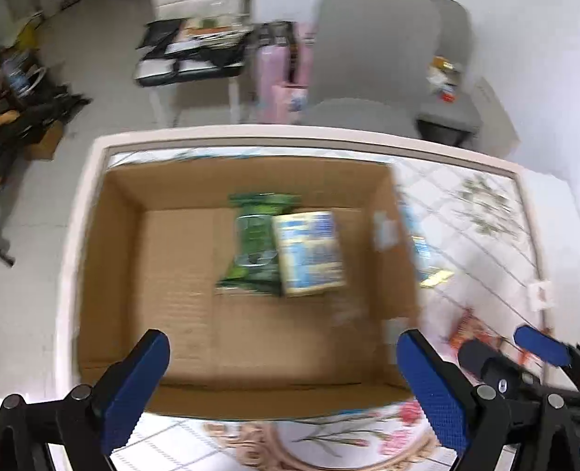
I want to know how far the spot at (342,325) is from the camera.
About 346 millimeters.
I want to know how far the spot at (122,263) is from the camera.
About 319 millimeters.
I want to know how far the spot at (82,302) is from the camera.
About 229 millimeters.
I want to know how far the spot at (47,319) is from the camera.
About 932 millimeters.
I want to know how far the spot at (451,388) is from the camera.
About 69 millimeters.
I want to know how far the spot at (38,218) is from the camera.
About 1084 millimeters.
